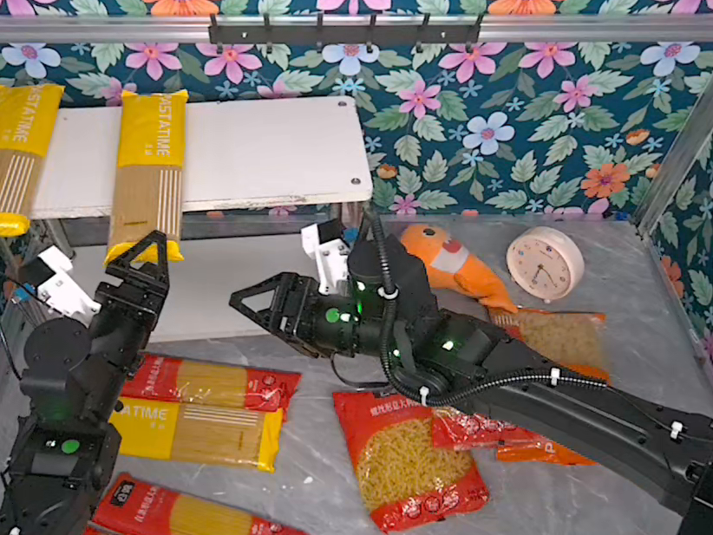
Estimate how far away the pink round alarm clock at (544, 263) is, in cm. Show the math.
Edges: (515, 234), (574, 292)
Real span ≈ 13.4 cm
Span in the image = sqrt((574 - 515)^2 + (292 - 234)^2) = 83 px
Focal length ≈ 640 px
Depth = focal length * real span / span in the image = 640 * 13.4 / 83 = 103.3 cm
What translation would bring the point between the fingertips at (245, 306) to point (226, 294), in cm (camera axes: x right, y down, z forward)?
-1.8, -1.5, -2.8
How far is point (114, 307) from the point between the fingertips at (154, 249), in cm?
10.3
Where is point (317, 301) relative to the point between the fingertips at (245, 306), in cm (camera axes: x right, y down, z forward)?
8.1, -0.8, -6.4
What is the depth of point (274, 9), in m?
0.94
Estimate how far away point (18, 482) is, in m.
0.54
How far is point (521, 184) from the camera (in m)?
1.21
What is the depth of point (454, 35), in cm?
94.0
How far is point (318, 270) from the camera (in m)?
0.68
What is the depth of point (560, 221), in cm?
125.3
